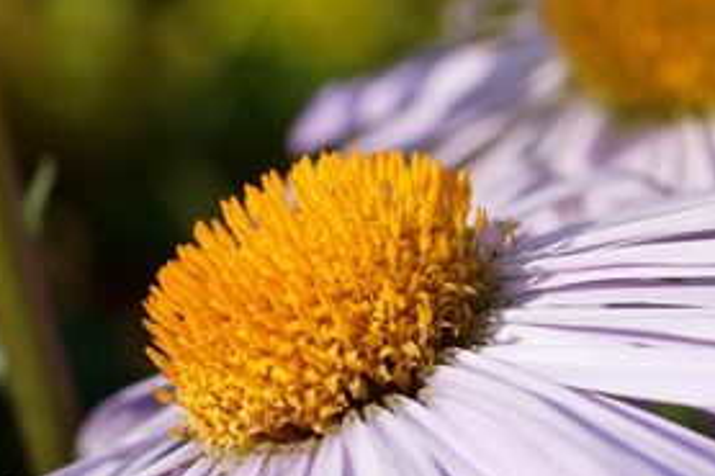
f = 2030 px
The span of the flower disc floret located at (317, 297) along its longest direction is 1.5 centimeters.
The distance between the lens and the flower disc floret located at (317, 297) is 8.2 centimeters.
